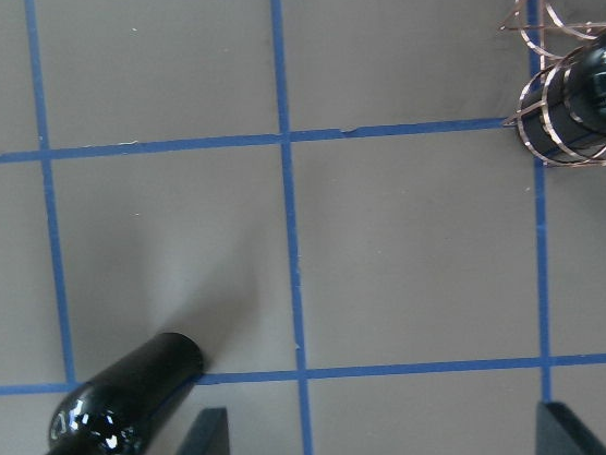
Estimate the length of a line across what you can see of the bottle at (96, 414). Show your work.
Physical size ≈ 6.8 cm
Edge pixels: (69, 394), (145, 449)
Apparent size = √((145 - 69)² + (449 - 394)²) = 94 px
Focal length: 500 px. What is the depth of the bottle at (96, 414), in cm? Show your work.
Distance from the camera = focal length · physical size / apparent size = 500 · 6.8 / 94 = 36.2 cm
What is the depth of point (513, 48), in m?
0.480
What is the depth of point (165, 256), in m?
0.504
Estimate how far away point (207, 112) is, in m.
0.491
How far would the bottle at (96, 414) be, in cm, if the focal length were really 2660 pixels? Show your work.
Distance from the camera = focal length · physical size / apparent size = 2660 · 6.8 / 94 = 192.4 cm
